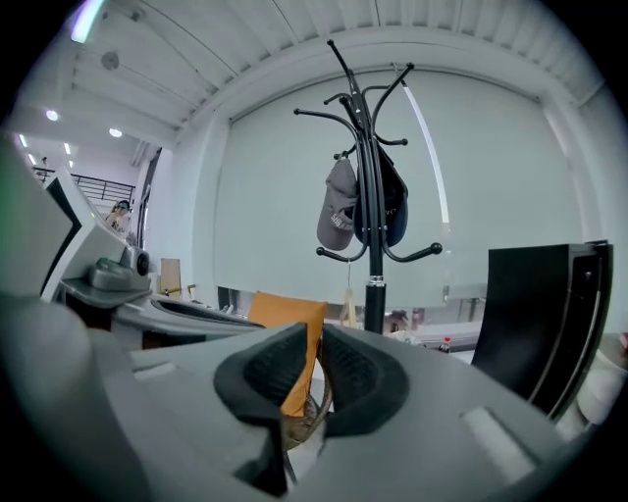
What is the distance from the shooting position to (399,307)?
27.09 inches

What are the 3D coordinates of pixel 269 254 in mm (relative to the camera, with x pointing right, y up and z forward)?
(-305, -25, 980)

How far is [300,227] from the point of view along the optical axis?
0.900 m

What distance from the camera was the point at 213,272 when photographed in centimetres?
120.9

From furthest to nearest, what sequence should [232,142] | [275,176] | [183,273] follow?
1. [232,142]
2. [183,273]
3. [275,176]

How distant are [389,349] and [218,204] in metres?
1.576

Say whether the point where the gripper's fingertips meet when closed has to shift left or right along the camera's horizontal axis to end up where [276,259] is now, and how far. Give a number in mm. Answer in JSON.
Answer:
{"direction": "left", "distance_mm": 245}

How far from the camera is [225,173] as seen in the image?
1219 millimetres

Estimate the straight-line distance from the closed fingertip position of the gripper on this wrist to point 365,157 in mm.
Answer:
394

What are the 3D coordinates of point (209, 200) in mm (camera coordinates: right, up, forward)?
(-979, 471, 1176)

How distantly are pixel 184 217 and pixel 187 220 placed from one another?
0.300 ft

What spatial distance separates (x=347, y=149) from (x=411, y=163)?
0.389 meters

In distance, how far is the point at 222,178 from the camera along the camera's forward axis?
1230 millimetres

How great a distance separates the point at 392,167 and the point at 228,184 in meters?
1.372

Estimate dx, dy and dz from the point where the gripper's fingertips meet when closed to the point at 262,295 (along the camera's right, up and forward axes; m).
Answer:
(-0.265, -0.183, 0.630)

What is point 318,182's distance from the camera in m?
0.868

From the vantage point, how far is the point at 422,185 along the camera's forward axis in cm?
65.9

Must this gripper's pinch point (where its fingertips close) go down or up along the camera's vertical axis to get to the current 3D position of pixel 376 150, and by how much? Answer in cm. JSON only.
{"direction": "up", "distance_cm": 30.6}

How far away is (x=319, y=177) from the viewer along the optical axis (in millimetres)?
866

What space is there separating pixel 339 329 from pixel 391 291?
0.743 m

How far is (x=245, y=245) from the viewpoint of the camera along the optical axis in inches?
41.81

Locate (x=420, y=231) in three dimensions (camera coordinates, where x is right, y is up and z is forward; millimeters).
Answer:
(547, 98, 665)

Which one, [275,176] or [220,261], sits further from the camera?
[220,261]

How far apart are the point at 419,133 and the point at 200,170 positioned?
1.750 m

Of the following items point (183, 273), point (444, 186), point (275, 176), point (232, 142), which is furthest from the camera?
point (232, 142)

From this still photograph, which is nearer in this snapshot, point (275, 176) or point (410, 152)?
point (410, 152)

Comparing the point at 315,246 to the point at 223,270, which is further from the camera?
the point at 223,270
